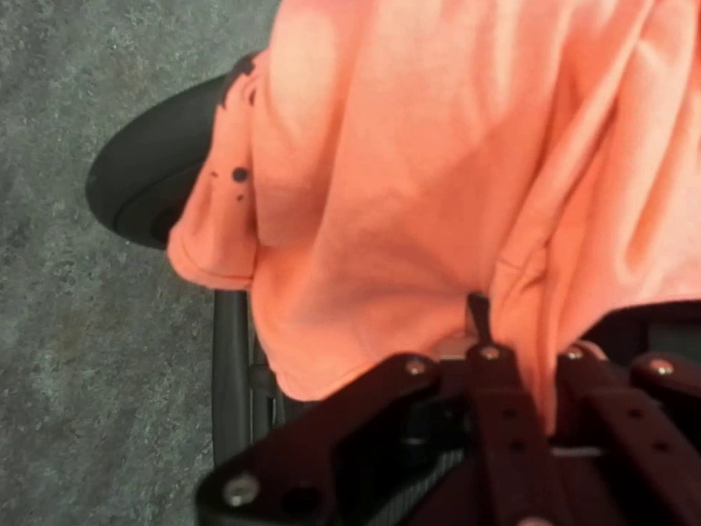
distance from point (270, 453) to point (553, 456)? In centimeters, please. They're about 4.8 cm apart.
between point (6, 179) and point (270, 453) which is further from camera It's point (6, 179).
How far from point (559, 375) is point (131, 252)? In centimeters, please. Approximately 118.1 cm.
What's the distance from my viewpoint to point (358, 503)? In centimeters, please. Its depth is about 10.3 cm.
